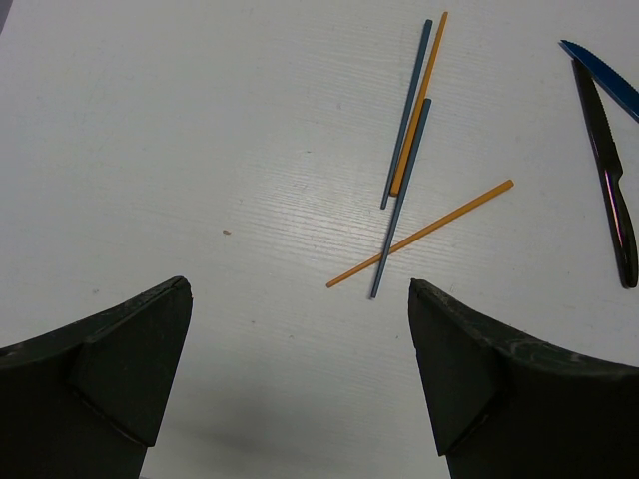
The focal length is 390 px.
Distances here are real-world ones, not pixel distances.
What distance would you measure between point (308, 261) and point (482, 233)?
6.10 inches

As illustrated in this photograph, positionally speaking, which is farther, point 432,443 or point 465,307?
point 432,443

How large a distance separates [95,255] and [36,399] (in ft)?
0.990

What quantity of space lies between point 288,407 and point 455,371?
249 mm

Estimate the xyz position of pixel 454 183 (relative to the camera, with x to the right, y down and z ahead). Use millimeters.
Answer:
(127, -54, 348)

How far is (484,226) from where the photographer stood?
1.125 ft

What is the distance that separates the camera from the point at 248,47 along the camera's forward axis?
36.3 cm

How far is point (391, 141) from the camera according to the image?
35.2 centimetres

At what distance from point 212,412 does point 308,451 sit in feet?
0.275

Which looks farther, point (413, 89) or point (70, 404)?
point (413, 89)

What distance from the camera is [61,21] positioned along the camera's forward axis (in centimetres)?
36.4

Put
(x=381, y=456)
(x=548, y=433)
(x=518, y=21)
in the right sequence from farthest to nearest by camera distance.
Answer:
(x=518, y=21) > (x=381, y=456) > (x=548, y=433)

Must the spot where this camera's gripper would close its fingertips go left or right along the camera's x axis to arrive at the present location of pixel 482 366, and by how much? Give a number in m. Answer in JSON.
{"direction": "right", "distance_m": 0.042}

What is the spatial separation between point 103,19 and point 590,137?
46.7cm

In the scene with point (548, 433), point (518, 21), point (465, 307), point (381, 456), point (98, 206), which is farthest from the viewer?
point (518, 21)

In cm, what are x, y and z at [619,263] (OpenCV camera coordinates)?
(27.0, 1.8, 34.0)

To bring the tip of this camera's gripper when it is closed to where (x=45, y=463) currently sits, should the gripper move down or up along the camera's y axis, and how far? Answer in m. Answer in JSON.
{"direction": "down", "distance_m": 0.025}

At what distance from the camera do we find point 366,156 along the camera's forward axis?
35.0cm

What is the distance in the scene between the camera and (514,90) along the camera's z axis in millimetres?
361

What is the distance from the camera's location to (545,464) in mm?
66

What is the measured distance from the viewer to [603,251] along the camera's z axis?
342 mm

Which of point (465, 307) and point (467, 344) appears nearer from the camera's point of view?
point (467, 344)

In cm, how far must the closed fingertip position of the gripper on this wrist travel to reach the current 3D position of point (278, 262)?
18.8

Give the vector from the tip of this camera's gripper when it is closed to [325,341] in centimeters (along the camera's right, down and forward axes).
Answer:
(1.7, 6.5, 17.8)

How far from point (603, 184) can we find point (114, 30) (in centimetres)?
47.1

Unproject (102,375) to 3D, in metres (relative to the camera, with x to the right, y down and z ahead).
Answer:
(-0.047, 0.030, 0.087)

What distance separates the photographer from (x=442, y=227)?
34.2cm
